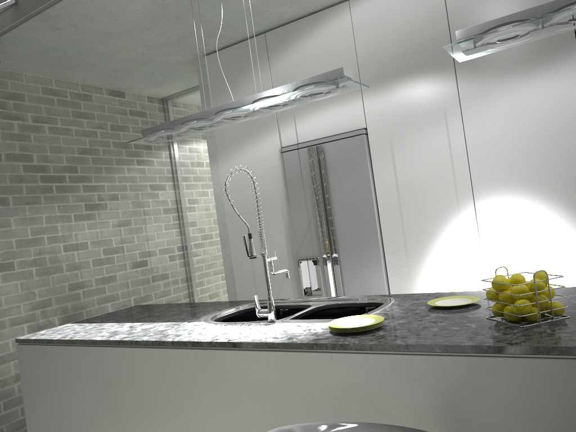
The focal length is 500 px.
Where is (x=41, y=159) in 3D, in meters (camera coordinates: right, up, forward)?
(-2.13, 0.49, 4.31)

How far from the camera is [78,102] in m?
4.69

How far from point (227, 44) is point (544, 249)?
9.62ft

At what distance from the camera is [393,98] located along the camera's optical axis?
3541 millimetres

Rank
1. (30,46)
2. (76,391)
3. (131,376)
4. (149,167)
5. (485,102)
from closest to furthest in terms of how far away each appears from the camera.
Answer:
(131,376) → (76,391) → (485,102) → (30,46) → (149,167)

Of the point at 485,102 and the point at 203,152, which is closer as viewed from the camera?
the point at 485,102

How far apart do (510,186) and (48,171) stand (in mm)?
3697

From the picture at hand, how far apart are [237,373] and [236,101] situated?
1.45 m

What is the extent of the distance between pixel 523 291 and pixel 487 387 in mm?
359

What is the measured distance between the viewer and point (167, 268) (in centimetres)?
537

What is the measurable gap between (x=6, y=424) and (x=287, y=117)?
10.5 ft

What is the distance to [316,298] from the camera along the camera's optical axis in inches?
109

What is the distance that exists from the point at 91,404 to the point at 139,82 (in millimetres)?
3370

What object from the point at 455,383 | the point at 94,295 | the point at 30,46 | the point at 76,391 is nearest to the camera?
the point at 455,383

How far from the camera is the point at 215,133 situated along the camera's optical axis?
4416mm

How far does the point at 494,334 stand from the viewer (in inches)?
62.6

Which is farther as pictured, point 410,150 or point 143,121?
point 143,121

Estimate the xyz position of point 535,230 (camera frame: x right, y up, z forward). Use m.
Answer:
(1.55, -0.09, 3.11)

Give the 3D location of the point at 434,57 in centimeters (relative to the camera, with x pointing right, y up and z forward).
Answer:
(99, 107, 337)

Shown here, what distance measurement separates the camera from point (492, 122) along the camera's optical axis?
3.21 m

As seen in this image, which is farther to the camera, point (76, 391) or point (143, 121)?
point (143, 121)

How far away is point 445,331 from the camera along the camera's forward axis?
1.70 metres

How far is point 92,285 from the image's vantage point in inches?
180
